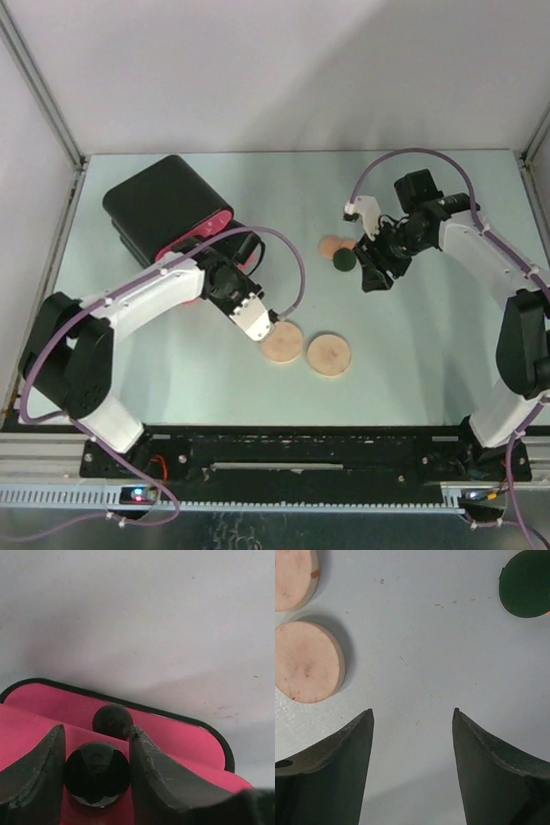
> From the camera, how far is the surface at 89,760? Answer in a sentence.
The depth is 128 mm.
> The surface at 19,640 or the surface at 163,601: which one is farther away from the camera? Answer in a sentence.
The surface at 19,640 lies farther out.
> For this image, is the camera closer to the surface at 183,662 or not, when compared with the surface at 42,723? (yes/no)
No
> Is the surface at 13,654 nearer than 120 mm to the camera or not? (yes/no)
No
> How much distance separates the camera from the surface at 150,592? Tell me briefly.
167 mm, roughly.
> Based on this photo, what's the distance between the surface at 13,654 and the surface at 42,723? Tell me briefly.
Best guess: 108 mm.
